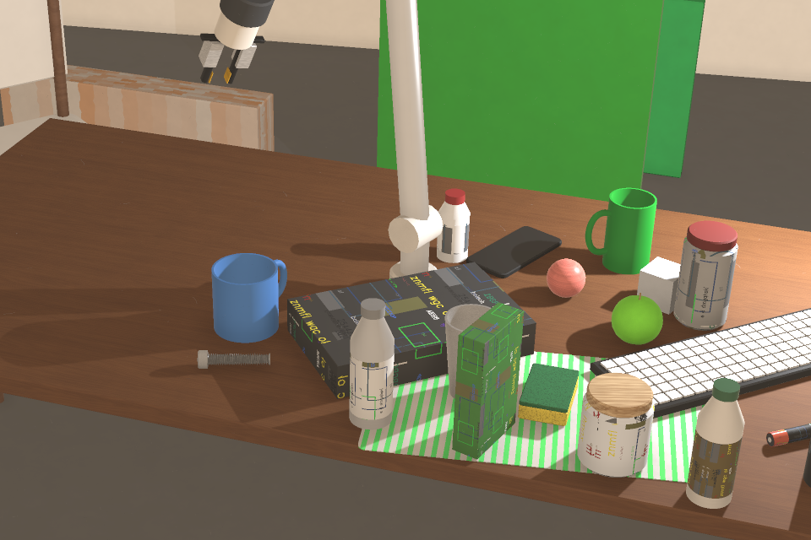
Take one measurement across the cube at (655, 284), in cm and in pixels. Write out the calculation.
True span ≈ 5.7 cm
Endpoints: (639, 282), (676, 287)
Apparent span = √((676 - 639)² + (287 - 282)²) = 37 px
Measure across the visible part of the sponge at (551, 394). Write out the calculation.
True span ≈ 6.5 cm
Endpoints: (523, 389), (573, 398)
Apparent span = √((573 - 523)² + (398 - 389)²) = 51 px
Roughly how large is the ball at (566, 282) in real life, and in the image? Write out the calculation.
True span ≈ 5.5 cm
Endpoints: (566, 259), (566, 297)
Apparent span = 297 - 259 = 38 px
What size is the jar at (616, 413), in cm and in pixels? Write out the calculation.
True span ≈ 12.4 cm
Endpoints: (608, 476), (622, 373)
Apparent span = √((622 - 608)² + (476 - 373)²) = 104 px
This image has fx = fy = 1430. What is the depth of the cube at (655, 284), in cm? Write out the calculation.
Depth = focal length · true span / apparent span = 1430 · 5.7 / 37 = 220.3 cm
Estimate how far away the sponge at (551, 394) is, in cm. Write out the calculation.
Depth = focal length · true span / apparent span = 1430 · 6.5 / 51 = 182.3 cm
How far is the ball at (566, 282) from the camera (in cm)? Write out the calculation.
Depth = focal length · true span / apparent span = 1430 · 5.5 / 38 = 207.0 cm
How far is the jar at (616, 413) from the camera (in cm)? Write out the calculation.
Depth = focal length · true span / apparent span = 1430 · 12.4 / 104 = 170.5 cm
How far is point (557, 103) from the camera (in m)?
3.56
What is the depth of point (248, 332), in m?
1.95
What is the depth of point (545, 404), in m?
1.80
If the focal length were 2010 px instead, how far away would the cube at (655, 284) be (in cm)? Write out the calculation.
Depth = focal length · true span / apparent span = 2010 · 5.7 / 37 = 309.6 cm
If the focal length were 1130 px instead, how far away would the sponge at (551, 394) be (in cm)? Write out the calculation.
Depth = focal length · true span / apparent span = 1130 · 6.5 / 51 = 144.0 cm
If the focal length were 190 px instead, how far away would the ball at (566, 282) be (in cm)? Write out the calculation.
Depth = focal length · true span / apparent span = 190 · 5.5 / 38 = 27.5 cm
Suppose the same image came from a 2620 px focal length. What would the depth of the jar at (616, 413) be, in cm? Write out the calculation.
Depth = focal length · true span / apparent span = 2620 · 12.4 / 104 = 312.4 cm
